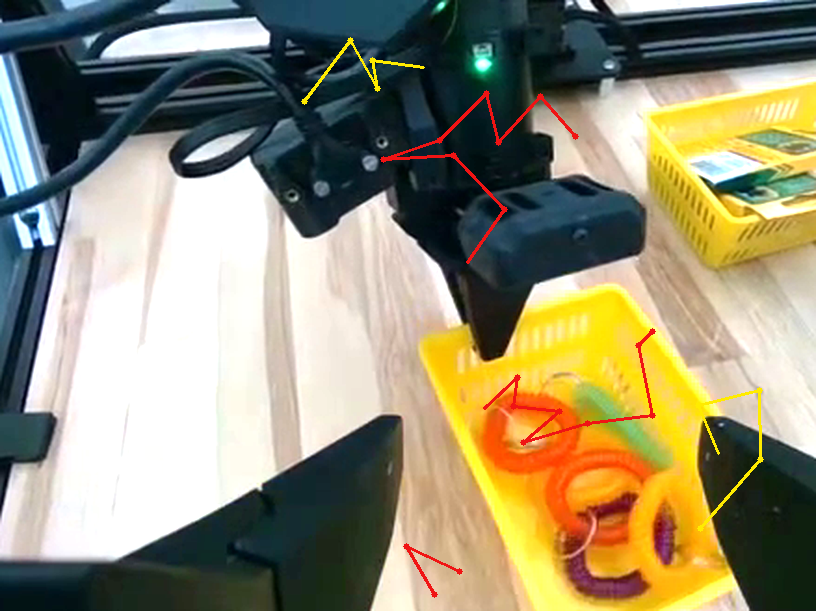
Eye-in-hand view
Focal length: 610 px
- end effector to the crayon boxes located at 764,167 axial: 29cm
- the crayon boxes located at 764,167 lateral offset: 16cm to the right
